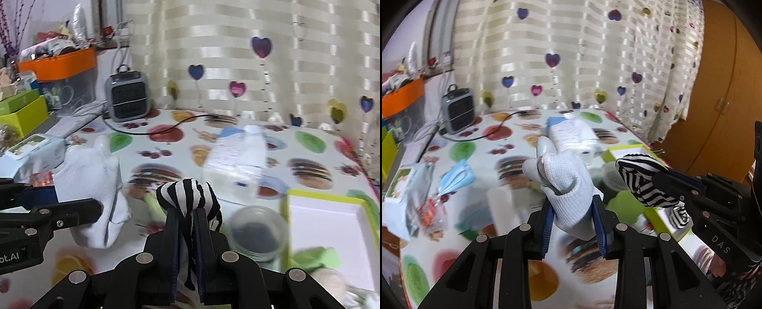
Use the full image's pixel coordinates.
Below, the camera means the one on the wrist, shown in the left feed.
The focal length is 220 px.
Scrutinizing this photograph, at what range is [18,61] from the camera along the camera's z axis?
2.011ft

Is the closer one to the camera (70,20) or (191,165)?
(191,165)

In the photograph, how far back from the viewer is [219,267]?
73 millimetres

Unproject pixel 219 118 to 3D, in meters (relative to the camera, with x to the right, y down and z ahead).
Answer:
(0.082, -0.101, 0.600)

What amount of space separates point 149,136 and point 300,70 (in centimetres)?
43.3

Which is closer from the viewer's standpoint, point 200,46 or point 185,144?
point 185,144

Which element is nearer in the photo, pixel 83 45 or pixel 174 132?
pixel 174 132

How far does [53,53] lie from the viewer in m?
0.523

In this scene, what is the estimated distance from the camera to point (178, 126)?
555 millimetres

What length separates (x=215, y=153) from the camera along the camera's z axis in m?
0.323

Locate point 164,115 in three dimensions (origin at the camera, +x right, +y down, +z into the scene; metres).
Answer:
(-0.073, -0.113, 0.617)

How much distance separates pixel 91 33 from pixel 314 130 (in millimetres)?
805

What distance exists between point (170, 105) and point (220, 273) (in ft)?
2.104

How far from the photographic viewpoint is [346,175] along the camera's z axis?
1.234 feet

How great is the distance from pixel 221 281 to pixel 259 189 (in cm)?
30.5

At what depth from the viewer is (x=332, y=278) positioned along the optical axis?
0.132 m

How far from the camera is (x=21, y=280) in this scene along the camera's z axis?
184 millimetres
